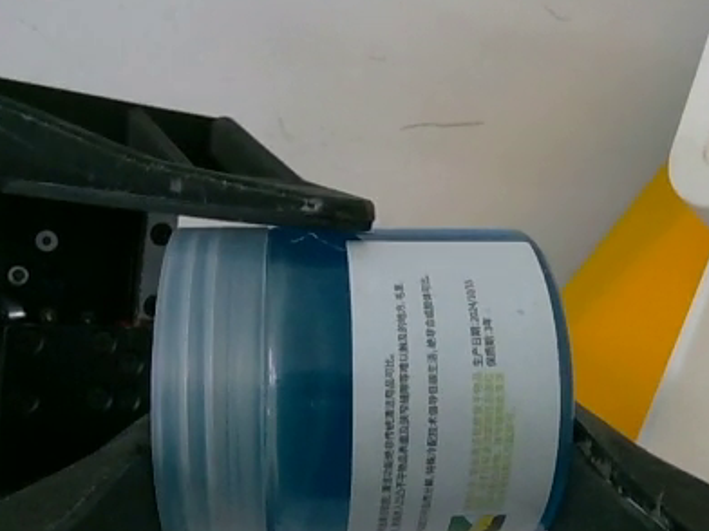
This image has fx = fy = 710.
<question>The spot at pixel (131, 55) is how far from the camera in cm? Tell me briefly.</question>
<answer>53.9 cm.</answer>
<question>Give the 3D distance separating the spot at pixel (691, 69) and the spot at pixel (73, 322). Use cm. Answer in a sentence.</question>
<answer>My estimate is 63.5 cm.</answer>
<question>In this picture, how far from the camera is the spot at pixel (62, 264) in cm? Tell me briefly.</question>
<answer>17.3 cm or so.</answer>
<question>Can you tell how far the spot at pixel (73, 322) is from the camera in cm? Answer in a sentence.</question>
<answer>I'd say 17.3 cm.</answer>
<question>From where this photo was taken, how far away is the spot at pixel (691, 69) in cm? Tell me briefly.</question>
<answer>Approximately 64.8 cm.</answer>
